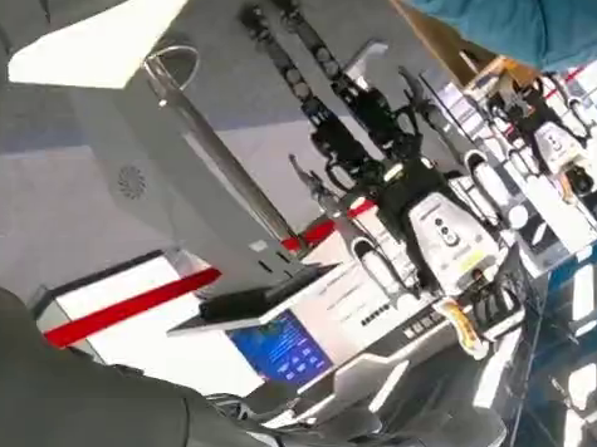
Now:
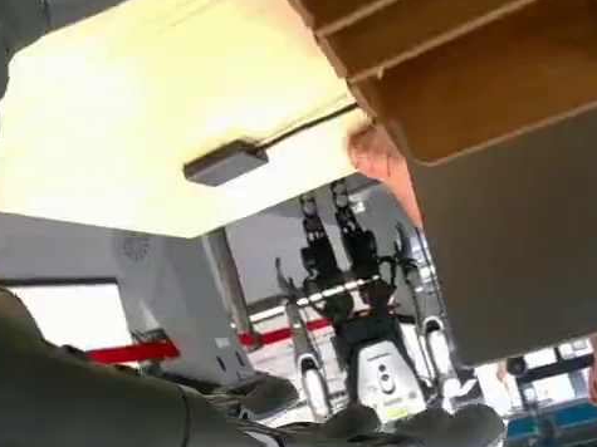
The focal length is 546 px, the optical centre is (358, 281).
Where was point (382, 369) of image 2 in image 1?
[439, 223]
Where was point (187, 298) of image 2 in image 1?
[204, 214]
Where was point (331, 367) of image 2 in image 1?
[387, 242]
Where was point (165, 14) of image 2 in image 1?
out of view
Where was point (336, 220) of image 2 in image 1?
[334, 92]
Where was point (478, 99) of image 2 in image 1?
out of view
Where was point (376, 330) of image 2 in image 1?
[418, 187]
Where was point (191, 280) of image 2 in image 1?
[201, 196]
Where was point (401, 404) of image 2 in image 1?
[471, 251]
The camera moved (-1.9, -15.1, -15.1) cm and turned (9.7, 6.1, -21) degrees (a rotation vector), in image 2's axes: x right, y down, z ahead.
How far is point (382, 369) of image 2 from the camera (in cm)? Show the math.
Match in image 1: (439, 223)
Lens distortion: small
Without the rotation = (439, 223) rotated by (-9.7, -6.1, 21) degrees = (380, 336)
Shift in y = 336 − 369 = -33 px
Pixels from centre = 336 − 281 = 55 px
Depth = (focal length × move down − pixels from centre × move ahead) / shift = (546 × (-15.1) − 55 × (-15.1)) / (-33) = (-8244.6 − (-830.5)) / (-33) = -7414.1 / (-33) = 224.7 cm
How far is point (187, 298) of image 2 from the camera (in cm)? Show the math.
Match in image 1: (204, 214)
Lens distortion: small
Without the rotation = (204, 214) rotated by (-9.7, -6.1, 21) degrees = (162, 242)
Shift in y = 242 − 298 = -56 px
Pixels from centre = 242 − 281 = -39 px
Depth = (focal length × move down − pixels from centre × move ahead) / shift = (546 × (-15.1) − (-39) × (-15.1)) / (-56) = (-8244.6 − 588.9) / (-56) = -8833.5 / (-56) = 157.7 cm
